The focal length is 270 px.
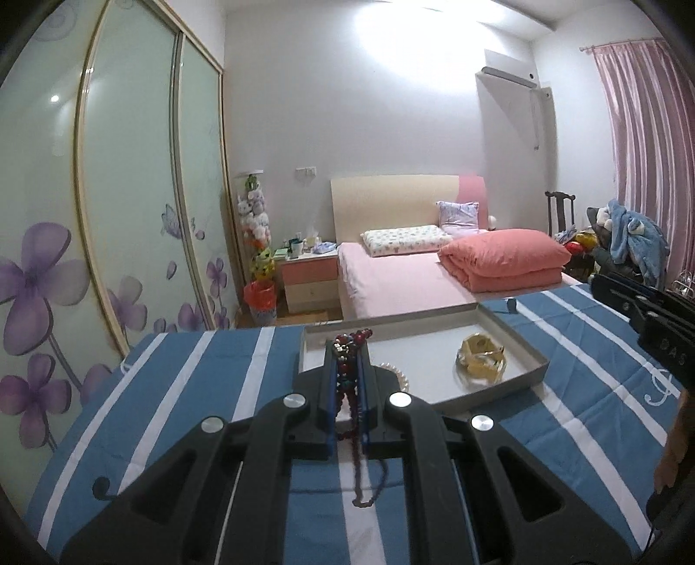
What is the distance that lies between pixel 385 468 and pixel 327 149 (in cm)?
227.6

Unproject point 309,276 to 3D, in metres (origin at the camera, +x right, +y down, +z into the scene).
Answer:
(-0.289, -0.055, 2.048)

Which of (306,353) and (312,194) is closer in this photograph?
(306,353)

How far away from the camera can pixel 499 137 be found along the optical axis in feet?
6.96

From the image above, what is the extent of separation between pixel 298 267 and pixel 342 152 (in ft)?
3.44

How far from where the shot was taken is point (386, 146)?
2.09 m

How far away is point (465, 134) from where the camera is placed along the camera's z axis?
6.889 ft

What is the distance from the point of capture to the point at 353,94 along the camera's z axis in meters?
1.90

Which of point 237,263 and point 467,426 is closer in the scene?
point 467,426

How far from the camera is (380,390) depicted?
90mm

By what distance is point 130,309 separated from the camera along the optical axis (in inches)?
31.93

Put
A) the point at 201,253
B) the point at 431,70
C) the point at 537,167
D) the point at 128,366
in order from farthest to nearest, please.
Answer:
1. the point at 537,167
2. the point at 431,70
3. the point at 201,253
4. the point at 128,366

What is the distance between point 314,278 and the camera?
2.06 m

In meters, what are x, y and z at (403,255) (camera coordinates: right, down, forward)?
(0.405, -0.204, 1.890)

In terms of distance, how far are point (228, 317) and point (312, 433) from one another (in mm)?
2019

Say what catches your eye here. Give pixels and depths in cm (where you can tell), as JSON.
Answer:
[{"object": "tray", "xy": [521, 343], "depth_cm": 33.5}, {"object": "small dark clip", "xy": [511, 305], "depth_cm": 49.5}, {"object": "nightstand", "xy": [311, 278], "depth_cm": 205.6}, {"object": "cluttered chair", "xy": [626, 244]}, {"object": "yellow bracelet", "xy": [480, 357]}, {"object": "dark red beaded necklace", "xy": [350, 391]}]

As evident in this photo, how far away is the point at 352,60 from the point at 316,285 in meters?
2.06

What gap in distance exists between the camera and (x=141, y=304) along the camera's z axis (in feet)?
2.93
